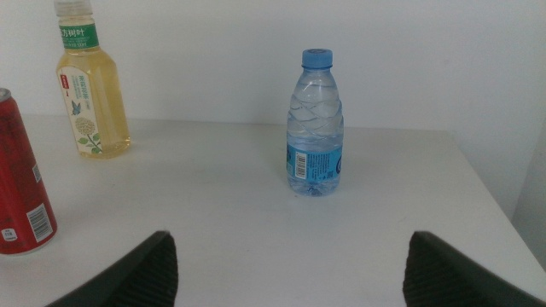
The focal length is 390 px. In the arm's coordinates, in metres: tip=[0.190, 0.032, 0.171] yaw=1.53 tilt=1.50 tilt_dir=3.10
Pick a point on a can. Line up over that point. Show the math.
Can: pixel (20, 178)
Going straight down, the gripper lands: below the picture
Gap right in the picture ≈ -0.230 m
Gap up in the picture ≈ 0.204 m
Picture right, in the arm's axes = (cos(yaw), sin(yaw)) = (cos(1.53), sin(1.53)) = (0.041, 0.999)
Picture up, in the arm's axes = (-sin(yaw), cos(yaw)) = (-0.999, 0.041)
Move = gap right · picture right + gap up · picture up = -0.230 · (0.041, 0.999) + 0.204 · (-0.999, 0.041) = (-0.213, -0.221) m
Goal = tip + move = (0.190, 0.032) + (-0.213, -0.221) = (-0.023, -0.189) m
Distance to move = √((-0.213)² + (-0.221)²) = 0.307 m
Lined up already (within 0.02 m)? 0.307 ≥ 0.02, so no
